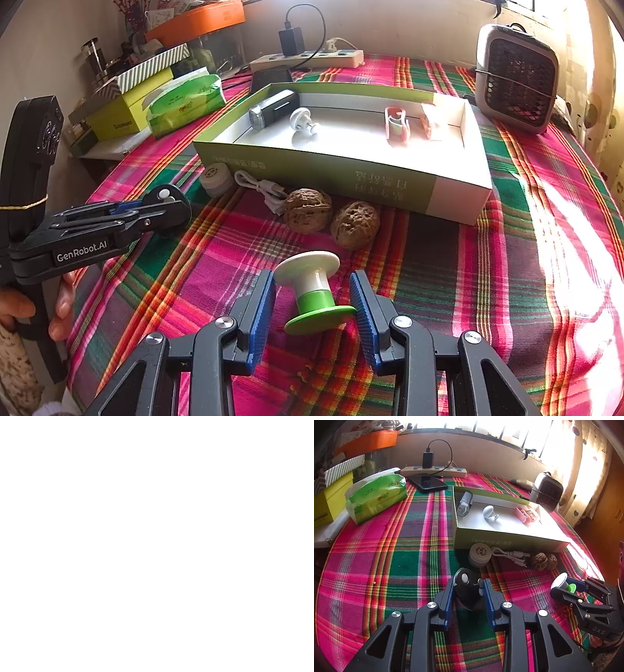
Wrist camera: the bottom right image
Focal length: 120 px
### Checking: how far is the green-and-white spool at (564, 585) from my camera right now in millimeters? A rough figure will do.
About 125 millimetres

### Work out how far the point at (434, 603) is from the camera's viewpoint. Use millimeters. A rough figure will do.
About 80 millimetres

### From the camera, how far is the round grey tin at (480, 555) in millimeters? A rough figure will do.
About 141 millimetres

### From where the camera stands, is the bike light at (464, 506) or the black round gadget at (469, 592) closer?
The black round gadget

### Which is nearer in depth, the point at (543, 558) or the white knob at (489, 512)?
The point at (543, 558)

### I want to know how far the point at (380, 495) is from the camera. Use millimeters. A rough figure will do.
About 164 millimetres

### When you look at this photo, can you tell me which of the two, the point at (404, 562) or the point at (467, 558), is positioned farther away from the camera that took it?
The point at (467, 558)

